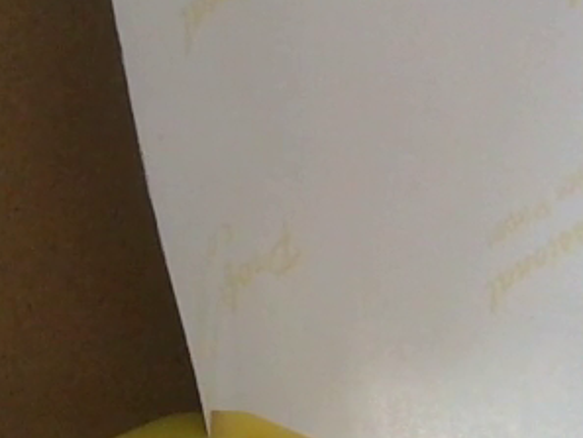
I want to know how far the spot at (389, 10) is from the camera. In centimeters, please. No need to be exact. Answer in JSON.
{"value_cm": 10}
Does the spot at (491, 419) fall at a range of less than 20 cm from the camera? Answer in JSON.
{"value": true}
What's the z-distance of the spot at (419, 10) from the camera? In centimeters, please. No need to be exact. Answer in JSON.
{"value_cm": 11}
